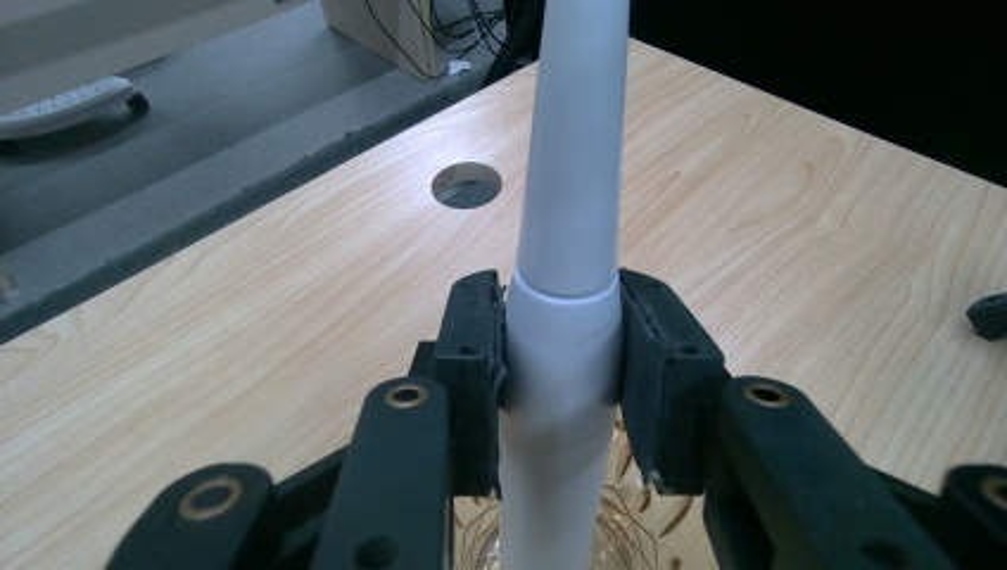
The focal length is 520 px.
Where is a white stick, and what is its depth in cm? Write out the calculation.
Position in the image: (564, 314)
Edge pixels: (513, 282), (617, 287)
Apparent size = sqrt((617 - 513)^2 + (287 - 282)^2) = 104 px
Physical size: about 1.8 cm
Distance from the camera = focal length * physical size / apparent size = 520 * 1.8 / 104 = 9.0 cm
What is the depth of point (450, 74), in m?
1.555
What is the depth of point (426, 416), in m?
0.068
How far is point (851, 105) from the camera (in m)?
0.956
